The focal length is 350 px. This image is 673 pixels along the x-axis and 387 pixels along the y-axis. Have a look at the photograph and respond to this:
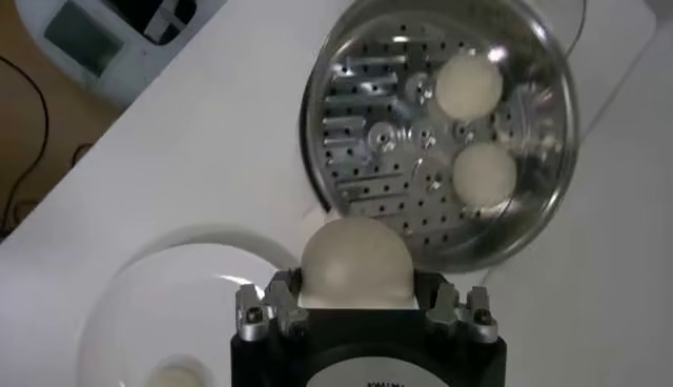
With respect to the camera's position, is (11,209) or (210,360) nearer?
(210,360)

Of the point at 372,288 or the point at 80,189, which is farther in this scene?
the point at 80,189

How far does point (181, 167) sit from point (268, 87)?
0.569 feet

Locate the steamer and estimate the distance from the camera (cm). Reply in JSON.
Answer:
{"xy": [347, 137], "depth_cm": 39.3}

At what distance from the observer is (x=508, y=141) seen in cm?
43.3

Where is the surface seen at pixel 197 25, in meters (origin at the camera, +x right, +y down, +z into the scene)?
(-0.409, -0.483, 0.976)

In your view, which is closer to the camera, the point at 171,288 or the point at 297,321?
the point at 297,321

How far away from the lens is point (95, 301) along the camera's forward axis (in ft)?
1.510

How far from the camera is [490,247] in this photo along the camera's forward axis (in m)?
0.366

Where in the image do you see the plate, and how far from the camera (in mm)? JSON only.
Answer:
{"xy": [138, 306], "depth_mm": 473}

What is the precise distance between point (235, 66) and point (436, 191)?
0.343 meters

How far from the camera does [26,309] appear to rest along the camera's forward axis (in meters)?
0.453

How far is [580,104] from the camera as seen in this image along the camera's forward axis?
2.057ft

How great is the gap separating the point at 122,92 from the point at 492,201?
1022 millimetres

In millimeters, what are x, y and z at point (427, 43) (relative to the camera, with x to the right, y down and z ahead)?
(105, -182, 412)

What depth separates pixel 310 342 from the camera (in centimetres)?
14.4

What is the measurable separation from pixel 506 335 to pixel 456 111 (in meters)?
0.427

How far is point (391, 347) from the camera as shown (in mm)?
140

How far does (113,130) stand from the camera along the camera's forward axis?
18.71 inches
